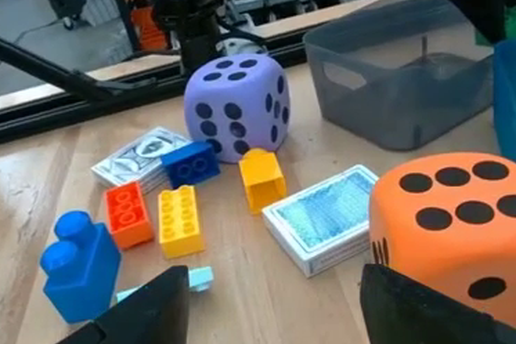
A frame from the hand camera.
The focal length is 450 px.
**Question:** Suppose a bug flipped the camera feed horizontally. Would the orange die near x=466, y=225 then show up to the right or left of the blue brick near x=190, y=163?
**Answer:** Left

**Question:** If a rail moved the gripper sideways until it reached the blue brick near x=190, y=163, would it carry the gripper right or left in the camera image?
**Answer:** Left

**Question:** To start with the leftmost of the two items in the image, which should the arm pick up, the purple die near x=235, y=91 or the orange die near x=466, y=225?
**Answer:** The purple die

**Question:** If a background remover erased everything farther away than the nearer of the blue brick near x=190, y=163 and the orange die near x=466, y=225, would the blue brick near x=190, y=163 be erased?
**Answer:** Yes

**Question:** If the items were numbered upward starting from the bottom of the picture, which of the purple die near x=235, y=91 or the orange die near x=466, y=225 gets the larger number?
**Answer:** The purple die

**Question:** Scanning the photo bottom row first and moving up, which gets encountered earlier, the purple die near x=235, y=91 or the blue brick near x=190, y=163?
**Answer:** The blue brick

